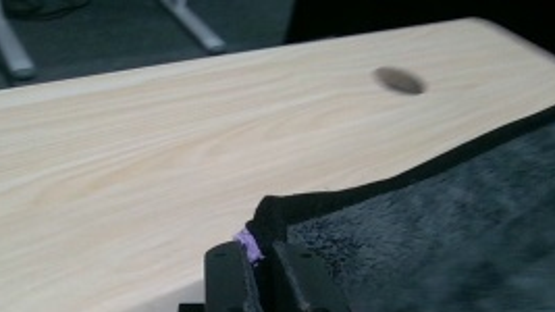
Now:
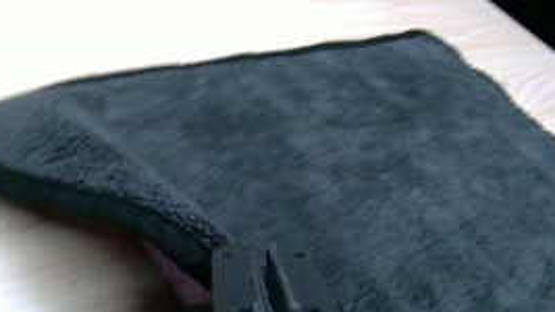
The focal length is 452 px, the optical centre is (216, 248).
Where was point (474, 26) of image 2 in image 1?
[543, 93]
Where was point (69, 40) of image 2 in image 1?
[184, 212]
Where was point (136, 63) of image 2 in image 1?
[241, 223]
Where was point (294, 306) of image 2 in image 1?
on the gripper
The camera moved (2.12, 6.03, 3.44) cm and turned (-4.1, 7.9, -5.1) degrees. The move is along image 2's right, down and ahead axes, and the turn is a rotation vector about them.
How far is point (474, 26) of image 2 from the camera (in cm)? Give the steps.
In image 1: (543, 93)
Lens distortion: small
Corrected for the turn = (543, 93) rotated by (4.1, -7.9, 5.1) degrees = (475, 97)
Parallax in y = 97 - 26 = 71 px
Pixels from centre = 97 - 248 = -151 px
Depth = (focal length · move down - pixels from centre · move ahead) / parallax = (452 · 6.03 - (-151) · 3.44) / 71 = (2725.56 - (-519.44)) / 71 = 3245 / 71 = 45.7 cm
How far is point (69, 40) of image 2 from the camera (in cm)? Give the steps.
In image 1: (184, 212)
Lens distortion: small
Corrected for the turn = (184, 212) rotated by (4.1, -7.9, 5.1) degrees = (125, 173)
Parallax in y = 173 - 40 = 133 px
Pixels from centre = 173 - 248 = -75 px
Depth = (focal length · move down - pixels from centre · move ahead) / parallax = (452 · 6.03 - (-75) · 3.44) / 133 = (2725.56 - (-258)) / 133 = 2983.56 / 133 = 22.4 cm
